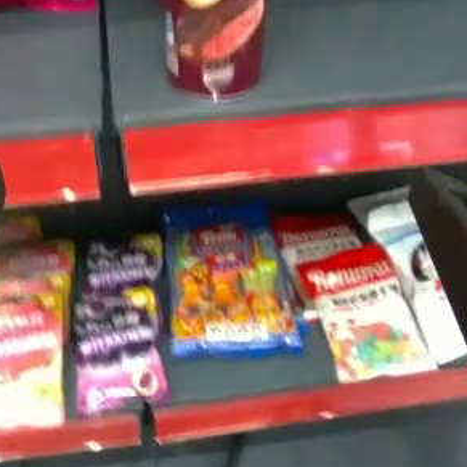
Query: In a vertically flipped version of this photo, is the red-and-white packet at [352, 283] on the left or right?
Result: Right.
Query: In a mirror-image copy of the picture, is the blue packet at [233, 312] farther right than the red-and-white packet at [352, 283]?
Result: Yes.
